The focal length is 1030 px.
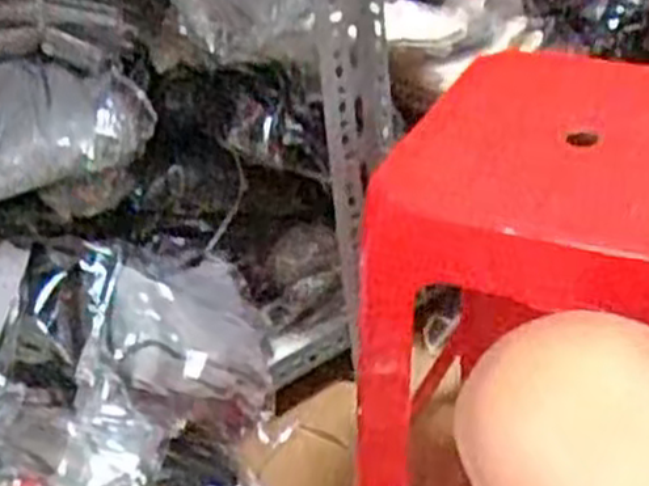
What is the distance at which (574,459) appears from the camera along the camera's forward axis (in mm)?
468

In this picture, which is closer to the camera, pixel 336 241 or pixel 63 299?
pixel 63 299

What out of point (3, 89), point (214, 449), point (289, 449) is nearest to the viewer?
point (3, 89)

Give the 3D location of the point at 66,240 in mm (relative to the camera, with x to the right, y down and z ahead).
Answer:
(-240, -3, 960)

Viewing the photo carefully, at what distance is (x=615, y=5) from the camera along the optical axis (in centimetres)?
129.9

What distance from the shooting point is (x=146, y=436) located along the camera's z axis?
947mm

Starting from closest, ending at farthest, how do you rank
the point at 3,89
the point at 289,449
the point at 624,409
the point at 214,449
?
the point at 624,409, the point at 3,89, the point at 214,449, the point at 289,449

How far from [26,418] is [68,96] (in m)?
0.29

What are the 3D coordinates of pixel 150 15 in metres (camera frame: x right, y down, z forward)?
(-0.161, -0.210, 0.939)

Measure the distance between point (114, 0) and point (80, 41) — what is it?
0.05 metres

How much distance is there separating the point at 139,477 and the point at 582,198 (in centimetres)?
48.8

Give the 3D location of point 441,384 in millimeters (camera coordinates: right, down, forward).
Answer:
(125, 152, 1114)

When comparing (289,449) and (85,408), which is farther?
(289,449)

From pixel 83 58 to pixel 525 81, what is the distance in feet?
1.31

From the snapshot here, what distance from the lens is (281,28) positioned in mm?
961

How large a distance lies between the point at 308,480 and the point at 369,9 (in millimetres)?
488

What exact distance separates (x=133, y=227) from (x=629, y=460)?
0.65 metres

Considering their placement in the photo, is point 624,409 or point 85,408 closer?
point 624,409

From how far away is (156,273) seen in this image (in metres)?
1.00

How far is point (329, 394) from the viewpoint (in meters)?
1.13

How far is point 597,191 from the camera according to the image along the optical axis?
98.7cm

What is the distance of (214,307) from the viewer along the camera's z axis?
1039 millimetres

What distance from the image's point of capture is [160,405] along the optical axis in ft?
3.13
